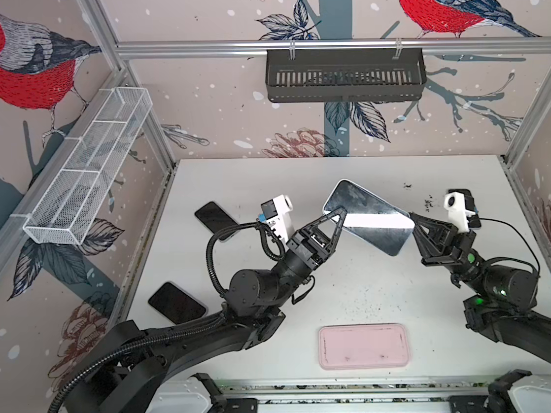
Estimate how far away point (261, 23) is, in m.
0.951
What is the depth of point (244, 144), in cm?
124.8
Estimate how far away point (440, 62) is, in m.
1.033
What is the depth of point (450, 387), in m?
0.811
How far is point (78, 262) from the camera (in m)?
0.838
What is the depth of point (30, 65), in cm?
72.0
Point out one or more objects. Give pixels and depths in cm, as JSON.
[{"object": "black phone", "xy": [165, 296], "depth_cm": 93.2}, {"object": "pink phone case", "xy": [353, 345], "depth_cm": 81.8}, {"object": "black phone", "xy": [212, 215], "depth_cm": 107.2}]
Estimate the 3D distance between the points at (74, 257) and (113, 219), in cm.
17.2
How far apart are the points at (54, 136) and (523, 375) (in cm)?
106.4
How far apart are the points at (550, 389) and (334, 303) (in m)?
0.477
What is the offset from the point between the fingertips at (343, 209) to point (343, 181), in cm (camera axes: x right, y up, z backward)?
0.0, 4.8, 0.1
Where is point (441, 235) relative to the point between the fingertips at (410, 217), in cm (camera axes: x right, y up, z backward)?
5.5, -3.3, -0.1
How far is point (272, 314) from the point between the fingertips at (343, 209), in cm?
21.6
